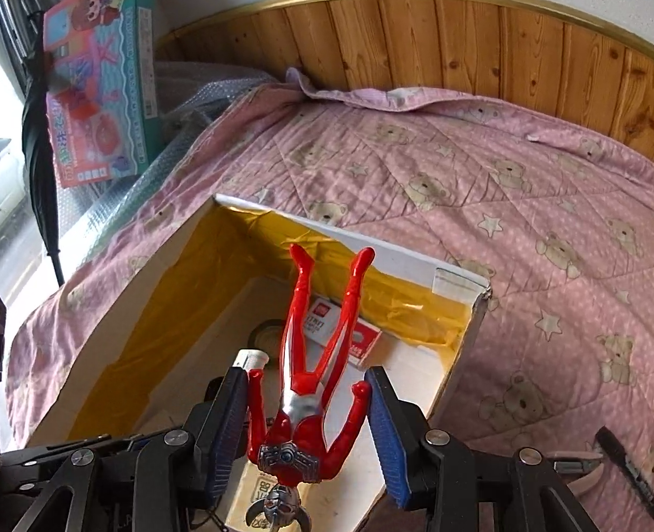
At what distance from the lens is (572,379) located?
21.4cm

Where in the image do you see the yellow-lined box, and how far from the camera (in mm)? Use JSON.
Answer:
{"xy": [453, 364], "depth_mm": 135}

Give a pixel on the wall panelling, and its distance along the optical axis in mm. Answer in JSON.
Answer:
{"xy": [465, 42], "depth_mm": 362}

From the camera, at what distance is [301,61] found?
0.55 meters

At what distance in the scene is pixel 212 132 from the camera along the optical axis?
0.51 m

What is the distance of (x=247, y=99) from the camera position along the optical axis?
1.631 feet

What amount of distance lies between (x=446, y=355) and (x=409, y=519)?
0.13 m

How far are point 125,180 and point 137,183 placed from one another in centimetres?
13.5

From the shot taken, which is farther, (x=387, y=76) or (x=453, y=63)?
(x=387, y=76)

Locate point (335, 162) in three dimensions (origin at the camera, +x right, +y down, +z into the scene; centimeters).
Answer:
(1.3, -14.1, 42.9)

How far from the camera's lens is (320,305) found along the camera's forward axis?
0.978 feet

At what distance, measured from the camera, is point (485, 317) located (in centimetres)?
27.0

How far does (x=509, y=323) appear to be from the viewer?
0.26m

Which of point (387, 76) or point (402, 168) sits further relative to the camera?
point (387, 76)

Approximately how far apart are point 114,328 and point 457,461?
0.25 m

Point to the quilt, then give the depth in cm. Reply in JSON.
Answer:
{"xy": [544, 195], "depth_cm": 33.7}

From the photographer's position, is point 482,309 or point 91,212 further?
point 91,212

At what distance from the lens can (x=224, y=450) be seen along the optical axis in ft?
0.24

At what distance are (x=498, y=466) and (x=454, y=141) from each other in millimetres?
441

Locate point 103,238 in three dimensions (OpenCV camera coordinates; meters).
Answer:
(-0.391, -0.057, 0.475)
